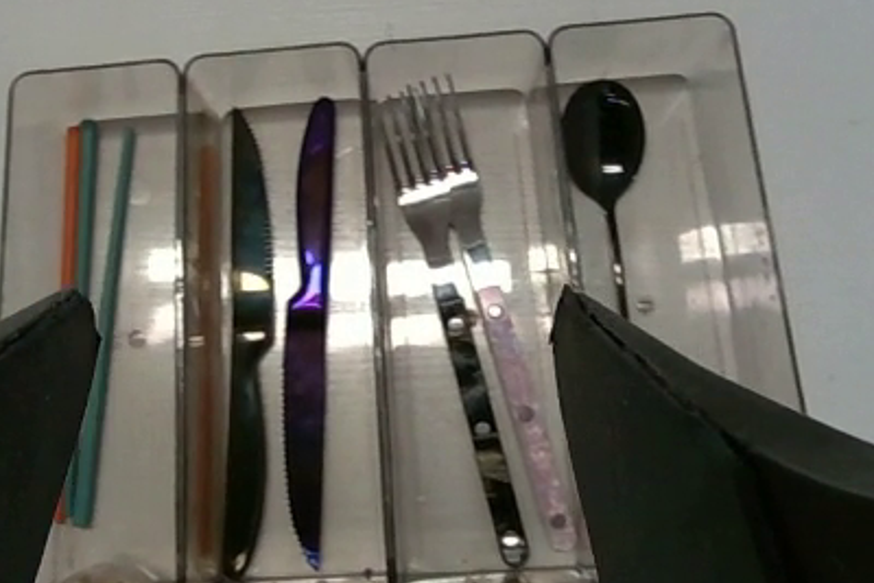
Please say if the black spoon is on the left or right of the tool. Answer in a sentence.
I'd say right.
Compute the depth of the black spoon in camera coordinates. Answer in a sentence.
The black spoon sits about 15.4 inches away.
